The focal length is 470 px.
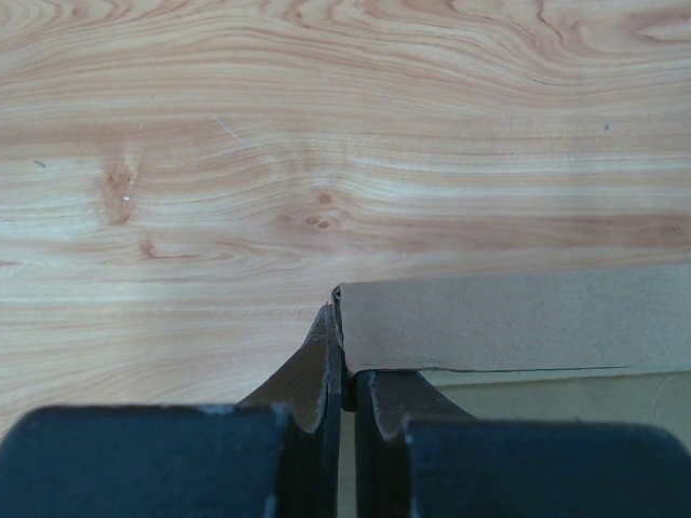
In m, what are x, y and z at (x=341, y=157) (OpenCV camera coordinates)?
(-0.002, -0.044, 0.201)

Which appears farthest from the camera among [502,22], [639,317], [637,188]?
[502,22]

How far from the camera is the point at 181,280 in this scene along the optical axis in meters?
0.195

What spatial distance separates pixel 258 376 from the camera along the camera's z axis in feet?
0.604

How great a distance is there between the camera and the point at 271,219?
19.8 cm

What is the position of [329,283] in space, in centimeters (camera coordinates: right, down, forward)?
(-0.6, 1.0, 19.0)

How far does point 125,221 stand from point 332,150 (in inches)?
3.72

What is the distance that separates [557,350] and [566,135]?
13.4 centimetres

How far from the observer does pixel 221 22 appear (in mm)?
221

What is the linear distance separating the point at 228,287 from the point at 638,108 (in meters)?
0.189

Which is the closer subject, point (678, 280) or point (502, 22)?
point (678, 280)

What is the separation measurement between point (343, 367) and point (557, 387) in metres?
0.115

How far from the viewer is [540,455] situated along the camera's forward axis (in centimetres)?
3.1

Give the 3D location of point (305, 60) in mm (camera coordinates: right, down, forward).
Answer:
(-18, -90, 213)

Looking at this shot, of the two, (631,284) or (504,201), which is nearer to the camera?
(631,284)

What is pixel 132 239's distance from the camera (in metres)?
0.201

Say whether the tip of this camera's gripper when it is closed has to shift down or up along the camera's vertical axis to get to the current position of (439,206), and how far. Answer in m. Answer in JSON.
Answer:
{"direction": "up", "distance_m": 0.040}

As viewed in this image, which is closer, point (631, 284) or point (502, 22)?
point (631, 284)

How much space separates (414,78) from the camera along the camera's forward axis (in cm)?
20.7

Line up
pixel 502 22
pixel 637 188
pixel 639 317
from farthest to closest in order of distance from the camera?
pixel 502 22 > pixel 637 188 > pixel 639 317

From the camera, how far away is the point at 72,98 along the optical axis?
0.718 ft

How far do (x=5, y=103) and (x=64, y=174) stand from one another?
50 mm

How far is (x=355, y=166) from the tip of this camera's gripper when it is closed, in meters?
0.077

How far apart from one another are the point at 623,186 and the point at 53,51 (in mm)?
267

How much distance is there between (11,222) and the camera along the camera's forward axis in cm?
20.8

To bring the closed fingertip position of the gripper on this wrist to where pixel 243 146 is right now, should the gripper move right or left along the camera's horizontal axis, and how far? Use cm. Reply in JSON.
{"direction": "left", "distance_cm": 4.6}

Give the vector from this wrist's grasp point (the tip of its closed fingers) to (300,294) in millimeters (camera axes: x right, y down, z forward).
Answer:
(-19, -5, 41)
